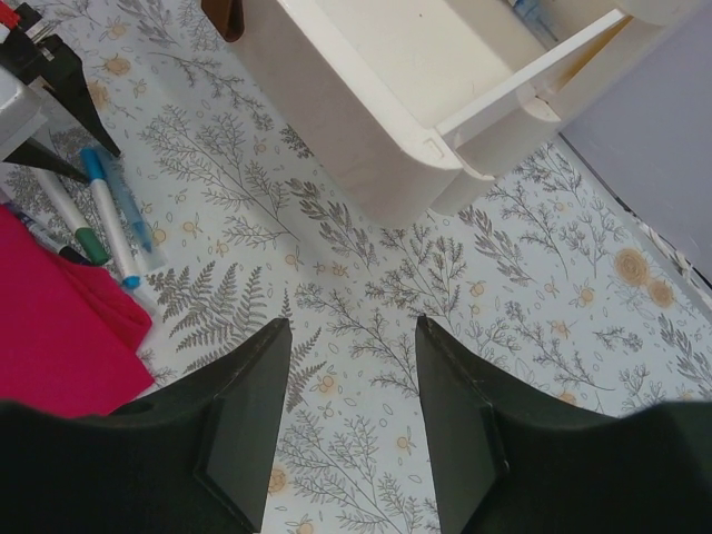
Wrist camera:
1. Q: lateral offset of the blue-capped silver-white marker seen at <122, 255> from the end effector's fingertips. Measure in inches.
left 7 in
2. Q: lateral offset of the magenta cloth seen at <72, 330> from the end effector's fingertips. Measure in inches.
left 8 in
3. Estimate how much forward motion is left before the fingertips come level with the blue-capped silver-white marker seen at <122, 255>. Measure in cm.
15 cm
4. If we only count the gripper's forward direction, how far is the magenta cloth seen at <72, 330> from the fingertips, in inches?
3 in
